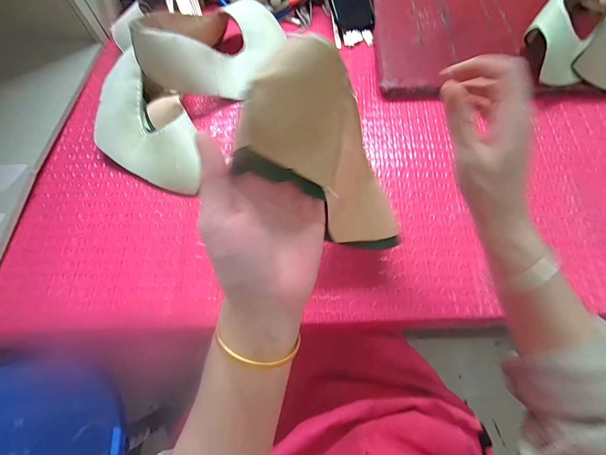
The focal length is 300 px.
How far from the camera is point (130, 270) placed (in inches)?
14.75

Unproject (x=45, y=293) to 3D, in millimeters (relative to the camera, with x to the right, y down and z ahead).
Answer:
(-306, 78, 359)

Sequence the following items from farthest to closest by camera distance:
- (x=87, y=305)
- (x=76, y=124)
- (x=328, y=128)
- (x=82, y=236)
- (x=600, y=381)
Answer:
(x=76, y=124)
(x=82, y=236)
(x=87, y=305)
(x=600, y=381)
(x=328, y=128)

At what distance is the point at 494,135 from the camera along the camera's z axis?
210 millimetres

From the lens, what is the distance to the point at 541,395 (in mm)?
258

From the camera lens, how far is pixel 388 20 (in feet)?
1.734

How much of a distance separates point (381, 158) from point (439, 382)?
0.354 meters

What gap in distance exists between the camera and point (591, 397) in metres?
0.230

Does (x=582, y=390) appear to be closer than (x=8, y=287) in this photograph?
Yes

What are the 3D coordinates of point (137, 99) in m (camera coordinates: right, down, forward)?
(-0.232, -0.180, 0.424)

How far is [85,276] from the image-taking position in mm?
370

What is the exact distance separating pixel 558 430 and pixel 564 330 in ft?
0.289

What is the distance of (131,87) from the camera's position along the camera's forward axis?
1.396 feet

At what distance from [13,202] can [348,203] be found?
1.453 ft

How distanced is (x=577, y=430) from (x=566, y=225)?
254mm

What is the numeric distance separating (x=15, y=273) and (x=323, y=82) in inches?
17.31

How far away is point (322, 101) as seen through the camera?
16.5cm

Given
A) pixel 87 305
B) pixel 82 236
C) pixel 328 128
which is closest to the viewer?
pixel 328 128

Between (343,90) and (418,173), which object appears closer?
(343,90)

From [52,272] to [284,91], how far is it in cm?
38.7

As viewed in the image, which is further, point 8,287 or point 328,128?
point 8,287

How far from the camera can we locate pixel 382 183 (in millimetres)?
418

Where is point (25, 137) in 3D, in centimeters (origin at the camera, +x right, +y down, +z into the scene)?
(-47.1, -15.2, 51.2)
